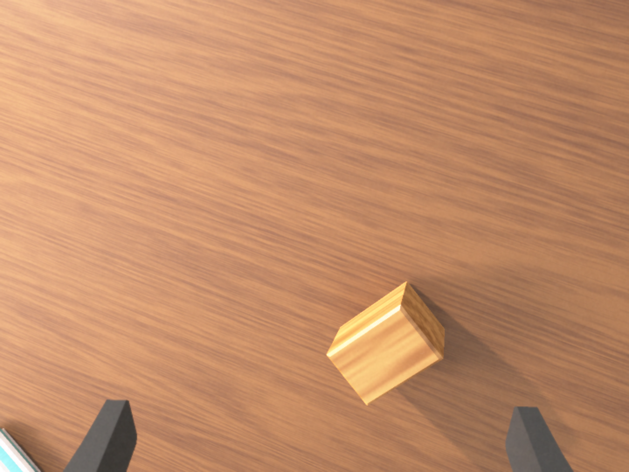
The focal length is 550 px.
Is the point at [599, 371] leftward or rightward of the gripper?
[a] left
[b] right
[b] right

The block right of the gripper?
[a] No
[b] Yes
[b] Yes

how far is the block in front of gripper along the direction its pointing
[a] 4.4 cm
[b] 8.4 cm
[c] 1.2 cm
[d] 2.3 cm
[b] 8.4 cm

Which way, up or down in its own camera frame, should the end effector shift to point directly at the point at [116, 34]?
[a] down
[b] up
[b] up

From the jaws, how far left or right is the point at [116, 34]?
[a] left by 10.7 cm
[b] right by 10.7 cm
[a] left by 10.7 cm

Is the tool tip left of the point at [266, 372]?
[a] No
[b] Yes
[a] No

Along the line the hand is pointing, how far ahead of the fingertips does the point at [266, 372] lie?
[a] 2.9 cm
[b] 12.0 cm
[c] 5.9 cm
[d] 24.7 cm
[b] 12.0 cm

